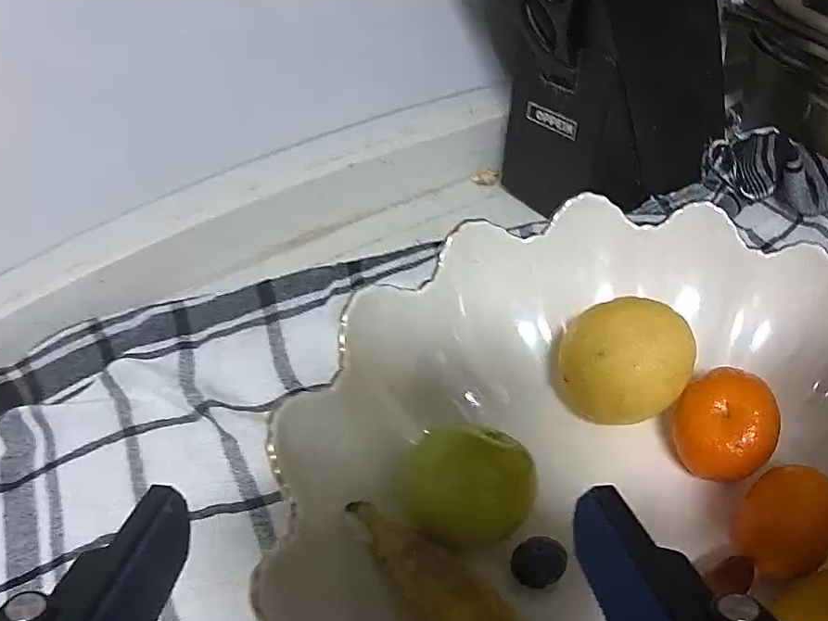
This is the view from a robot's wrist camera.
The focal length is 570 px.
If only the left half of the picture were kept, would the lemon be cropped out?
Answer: yes
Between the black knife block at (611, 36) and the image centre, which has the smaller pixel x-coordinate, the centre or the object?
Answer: the centre
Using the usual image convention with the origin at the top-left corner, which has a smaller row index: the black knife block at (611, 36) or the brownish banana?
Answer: the black knife block
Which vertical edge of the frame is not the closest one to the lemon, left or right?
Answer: left
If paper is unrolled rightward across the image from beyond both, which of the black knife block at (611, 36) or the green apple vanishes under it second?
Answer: the black knife block
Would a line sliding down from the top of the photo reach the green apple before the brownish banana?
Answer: yes
